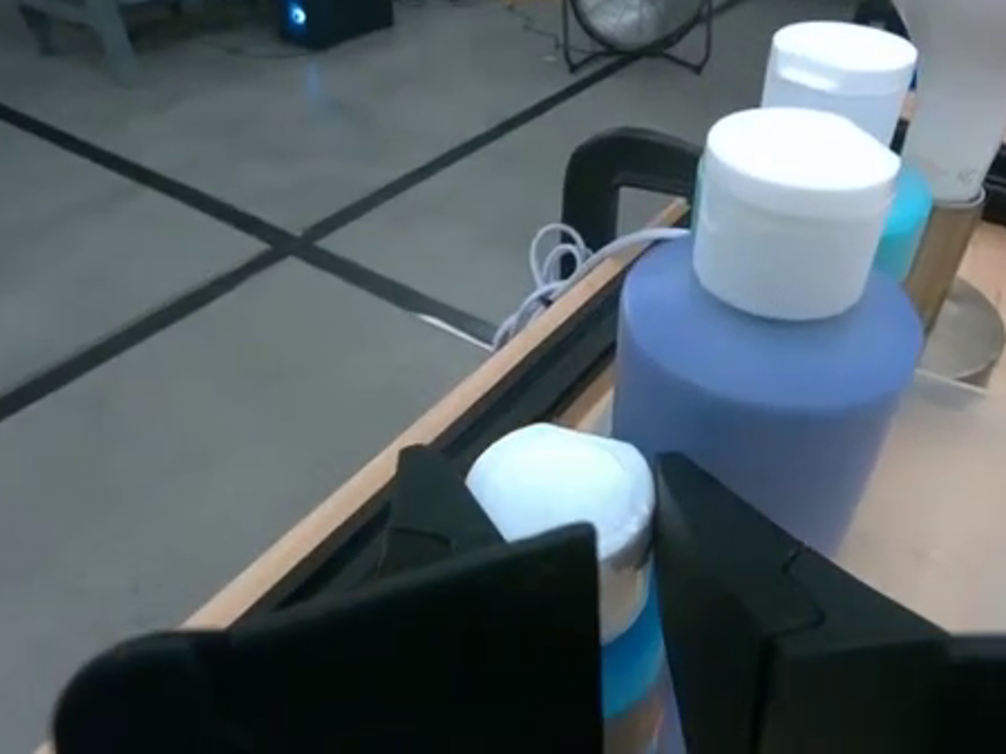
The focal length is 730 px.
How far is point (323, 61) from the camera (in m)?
2.90
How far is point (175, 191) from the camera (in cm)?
209.3
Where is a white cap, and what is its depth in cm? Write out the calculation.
Pixel: (839, 63)
Edges: (771, 52), (904, 93)
Apparent size = sqrt((904 - 771)^2 + (93 - 52)^2) = 139 px
Real size ≈ 2.6 cm
Distance from the camera = focal length * real size / apparent size = 730 * 2.6 / 139 = 13.7 cm
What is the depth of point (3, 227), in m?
1.92
